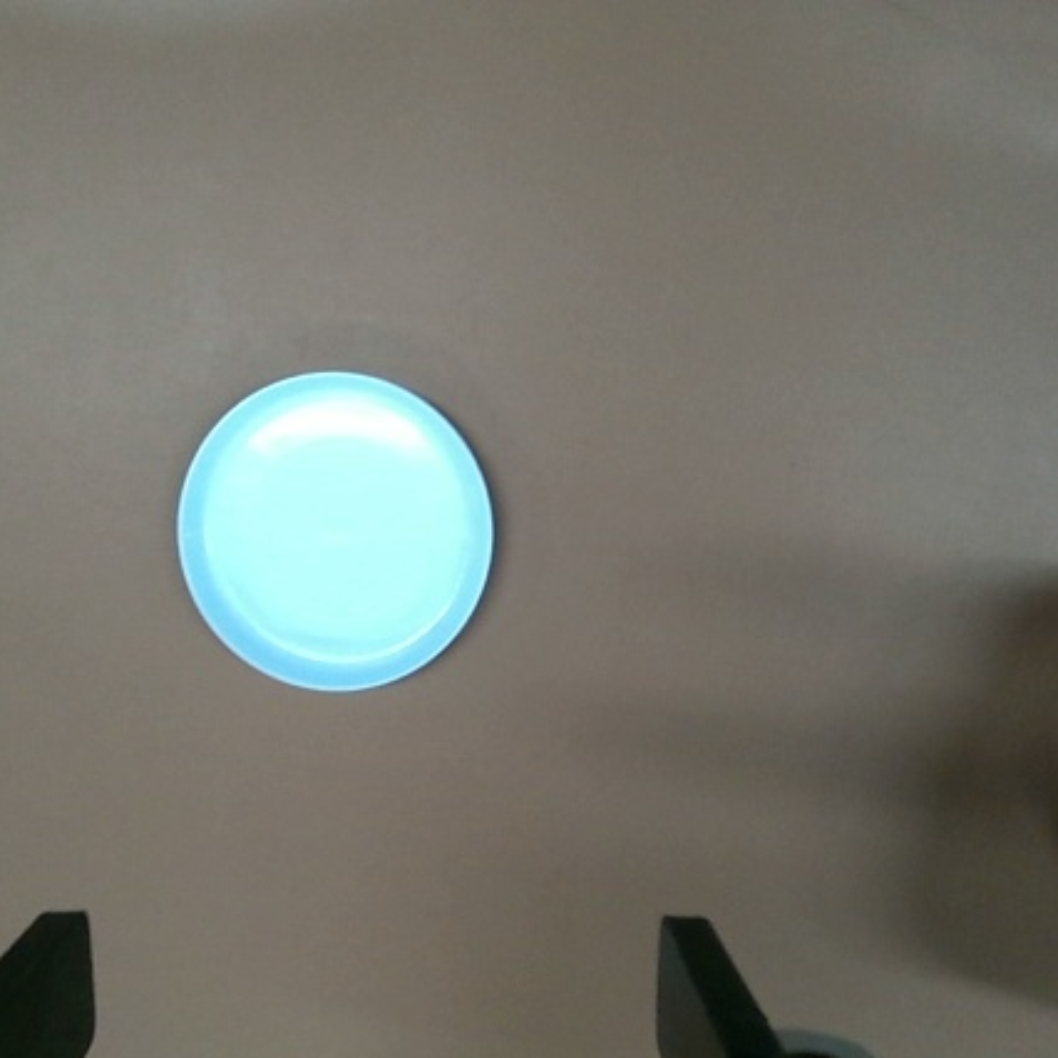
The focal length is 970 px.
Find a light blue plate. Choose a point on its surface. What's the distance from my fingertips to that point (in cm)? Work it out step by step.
Where the fingertips would meet: at (374, 970), depth ≈ 16.4 cm
Light blue plate: at (336, 510), depth ≈ 56.8 cm
Forward = object depth − fingertip depth = 56.8 − 16.4 = 40.4 cm
Right of the fingertips ≈ -4.8 cm
Down from the fingertips ≈ -11.9 cm
Straight-line distance = √(forward² + right² + down²) = √(40.4² + (-4.8)² + (-11.9)²) = 42.4 cm
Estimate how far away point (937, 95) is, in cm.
51.0
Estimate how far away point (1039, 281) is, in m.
0.518
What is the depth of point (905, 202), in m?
0.519
